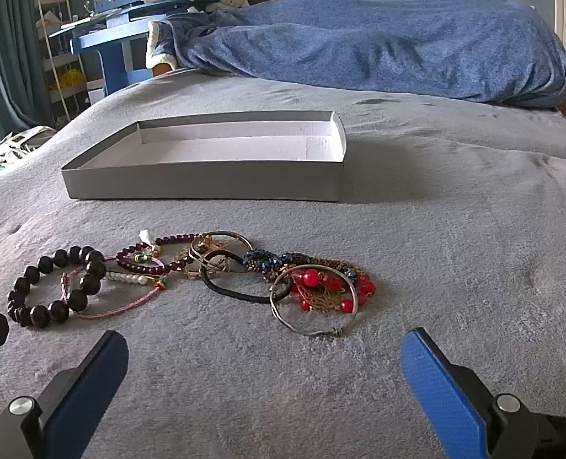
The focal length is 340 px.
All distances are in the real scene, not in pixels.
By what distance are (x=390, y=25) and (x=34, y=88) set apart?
77.67 inches

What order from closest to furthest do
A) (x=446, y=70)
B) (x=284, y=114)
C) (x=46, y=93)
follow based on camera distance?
(x=284, y=114) → (x=446, y=70) → (x=46, y=93)

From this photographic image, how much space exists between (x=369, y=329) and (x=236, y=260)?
0.324 feet

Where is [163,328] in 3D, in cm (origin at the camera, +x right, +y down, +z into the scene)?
(-6.6, 5.5, 17.5)

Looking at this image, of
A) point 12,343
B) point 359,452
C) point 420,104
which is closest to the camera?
point 359,452

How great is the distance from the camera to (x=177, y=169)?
0.938 ft

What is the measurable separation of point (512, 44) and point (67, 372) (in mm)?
1102

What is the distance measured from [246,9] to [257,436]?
146.4 centimetres

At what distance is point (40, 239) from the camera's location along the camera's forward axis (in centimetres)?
26.0

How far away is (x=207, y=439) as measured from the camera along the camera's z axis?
0.12 meters

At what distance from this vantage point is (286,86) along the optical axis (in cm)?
85.5

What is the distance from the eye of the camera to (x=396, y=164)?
1.209 ft

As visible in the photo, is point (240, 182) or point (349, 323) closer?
point (349, 323)

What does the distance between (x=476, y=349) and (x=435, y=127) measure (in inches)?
17.64

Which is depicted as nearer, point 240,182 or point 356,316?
point 356,316

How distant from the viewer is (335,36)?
90.1 cm

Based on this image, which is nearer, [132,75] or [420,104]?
[420,104]

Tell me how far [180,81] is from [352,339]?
92.5 centimetres

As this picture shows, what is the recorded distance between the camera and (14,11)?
118.1cm

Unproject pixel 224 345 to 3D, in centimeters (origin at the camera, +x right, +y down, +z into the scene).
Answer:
(-2.9, 5.9, 16.6)

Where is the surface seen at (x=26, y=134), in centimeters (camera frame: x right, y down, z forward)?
(-133.6, -51.8, 135.9)

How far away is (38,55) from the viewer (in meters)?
1.48

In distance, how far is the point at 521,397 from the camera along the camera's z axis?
0.12 metres
